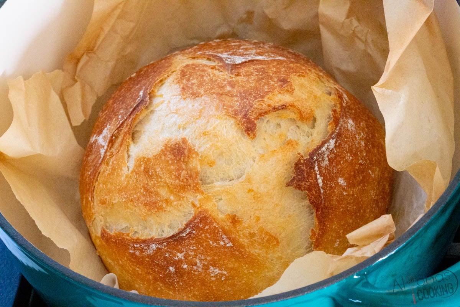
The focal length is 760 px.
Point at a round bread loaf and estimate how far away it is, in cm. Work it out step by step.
Pixel: (227, 170)
Edge pixels: (84, 212), (381, 127)
Apparent size = sqrt((381 - 84)**2 + (212 - 127)**2) = 309 px
Real size ~ 20.0 cm
Depth = focal length * real size / apparent size = 760 * 20.0 / 309 = 49.2 cm
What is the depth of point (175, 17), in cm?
59.8
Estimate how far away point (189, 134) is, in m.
0.49
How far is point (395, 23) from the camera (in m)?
0.47
